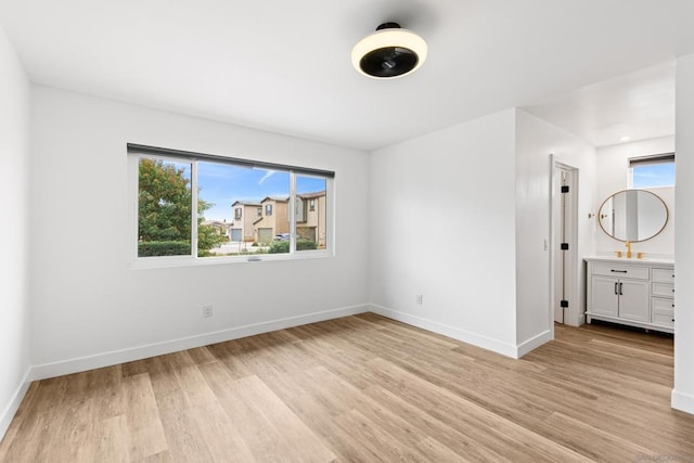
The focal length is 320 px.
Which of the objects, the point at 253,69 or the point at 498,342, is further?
the point at 498,342

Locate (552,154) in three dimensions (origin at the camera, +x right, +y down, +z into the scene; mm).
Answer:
(2303, -863, 3615)

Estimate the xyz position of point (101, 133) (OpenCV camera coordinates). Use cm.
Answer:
(-220, -87, 289)

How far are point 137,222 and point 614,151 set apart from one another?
598 centimetres

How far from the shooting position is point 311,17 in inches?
71.9

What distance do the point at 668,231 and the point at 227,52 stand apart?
5408 millimetres

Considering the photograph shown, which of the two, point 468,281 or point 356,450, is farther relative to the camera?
point 468,281

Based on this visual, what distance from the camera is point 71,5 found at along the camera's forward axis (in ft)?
5.71

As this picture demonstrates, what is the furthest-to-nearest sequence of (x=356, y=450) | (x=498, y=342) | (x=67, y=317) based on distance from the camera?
1. (x=498, y=342)
2. (x=67, y=317)
3. (x=356, y=450)

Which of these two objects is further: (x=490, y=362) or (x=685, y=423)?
(x=490, y=362)

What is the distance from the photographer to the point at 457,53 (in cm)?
218

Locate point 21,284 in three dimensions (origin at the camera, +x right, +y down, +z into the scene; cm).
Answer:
(-238, 39, 235)

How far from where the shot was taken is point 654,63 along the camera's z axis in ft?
7.52

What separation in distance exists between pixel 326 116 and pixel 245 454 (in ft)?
9.62

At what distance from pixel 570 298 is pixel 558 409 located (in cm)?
252

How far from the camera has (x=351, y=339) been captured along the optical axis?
11.9 feet

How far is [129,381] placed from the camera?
2.64 meters

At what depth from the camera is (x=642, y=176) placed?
4.30m

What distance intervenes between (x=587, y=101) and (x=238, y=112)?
3.31m

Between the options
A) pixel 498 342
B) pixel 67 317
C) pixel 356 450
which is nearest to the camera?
pixel 356 450

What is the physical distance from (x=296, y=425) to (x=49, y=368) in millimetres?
2221

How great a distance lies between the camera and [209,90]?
9.02ft

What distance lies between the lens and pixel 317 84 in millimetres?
2637
